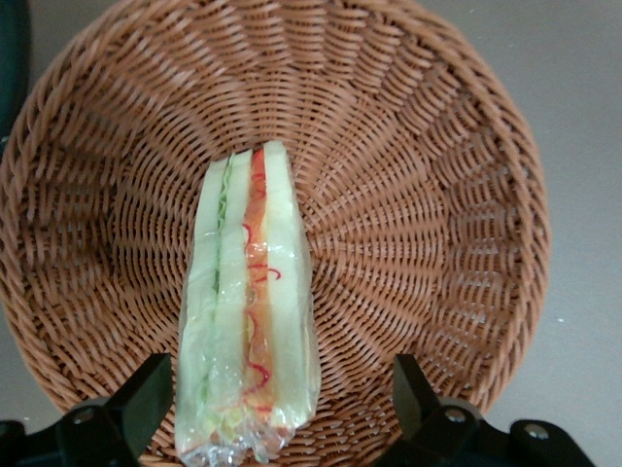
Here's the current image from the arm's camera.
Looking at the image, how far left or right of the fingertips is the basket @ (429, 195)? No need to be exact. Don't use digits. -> eighty-four millimetres to the right
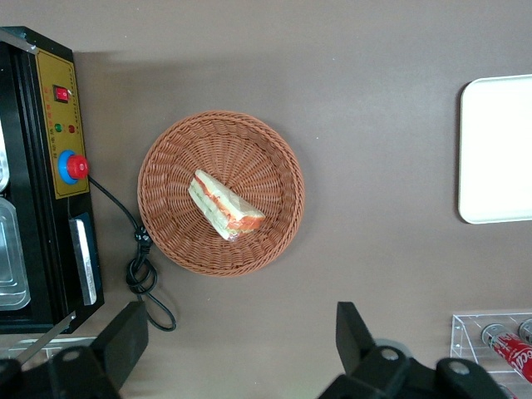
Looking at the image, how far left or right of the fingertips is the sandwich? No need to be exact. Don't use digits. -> fifty-three millimetres to the left
